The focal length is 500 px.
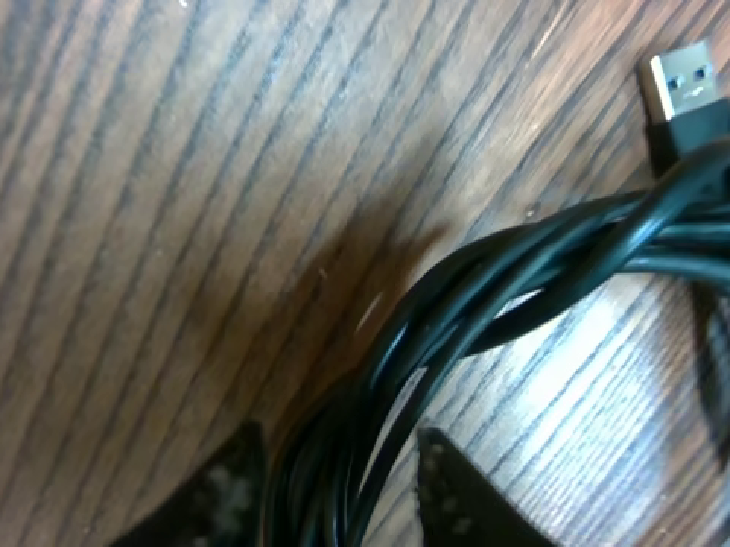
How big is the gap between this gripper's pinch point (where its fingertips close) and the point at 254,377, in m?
0.03

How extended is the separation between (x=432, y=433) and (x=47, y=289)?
3.34 inches

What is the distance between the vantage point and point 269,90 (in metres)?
0.10

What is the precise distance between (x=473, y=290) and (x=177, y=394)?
0.07 meters

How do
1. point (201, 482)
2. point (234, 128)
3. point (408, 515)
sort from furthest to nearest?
point (408, 515)
point (234, 128)
point (201, 482)

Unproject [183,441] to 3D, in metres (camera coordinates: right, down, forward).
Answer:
(-0.042, 0.039, 0.112)

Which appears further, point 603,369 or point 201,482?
point 603,369

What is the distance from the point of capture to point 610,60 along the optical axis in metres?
0.10

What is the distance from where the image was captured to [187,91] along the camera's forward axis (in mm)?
98

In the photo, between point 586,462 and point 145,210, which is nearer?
point 145,210

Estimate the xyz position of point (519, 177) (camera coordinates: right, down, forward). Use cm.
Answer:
(3.3, -2.1, 10.7)

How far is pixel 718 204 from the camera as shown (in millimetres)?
88

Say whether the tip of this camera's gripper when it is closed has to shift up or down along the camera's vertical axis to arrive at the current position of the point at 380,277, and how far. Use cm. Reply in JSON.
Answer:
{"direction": "up", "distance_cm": 3.3}

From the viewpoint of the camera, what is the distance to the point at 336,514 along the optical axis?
99 mm

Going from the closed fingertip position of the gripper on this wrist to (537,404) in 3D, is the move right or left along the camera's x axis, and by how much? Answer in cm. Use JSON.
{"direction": "right", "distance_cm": 4.5}

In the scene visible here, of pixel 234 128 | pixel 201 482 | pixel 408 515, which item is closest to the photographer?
pixel 201 482

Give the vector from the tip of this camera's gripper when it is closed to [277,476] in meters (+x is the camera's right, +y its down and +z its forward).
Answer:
(-0.015, 0.010, 0.012)

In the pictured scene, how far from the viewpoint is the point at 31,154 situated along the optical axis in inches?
3.83

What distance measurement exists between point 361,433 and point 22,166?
0.285 feet

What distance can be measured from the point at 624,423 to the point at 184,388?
10.4cm

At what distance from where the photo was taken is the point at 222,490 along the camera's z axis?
6.6cm

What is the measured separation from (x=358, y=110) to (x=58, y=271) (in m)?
0.07

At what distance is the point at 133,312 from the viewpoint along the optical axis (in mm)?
105

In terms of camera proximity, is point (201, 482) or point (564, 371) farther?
point (564, 371)

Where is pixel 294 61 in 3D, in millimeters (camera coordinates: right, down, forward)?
(-14, -43, 98)

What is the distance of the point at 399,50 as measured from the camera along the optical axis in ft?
0.33

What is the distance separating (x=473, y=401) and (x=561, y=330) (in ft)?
0.09
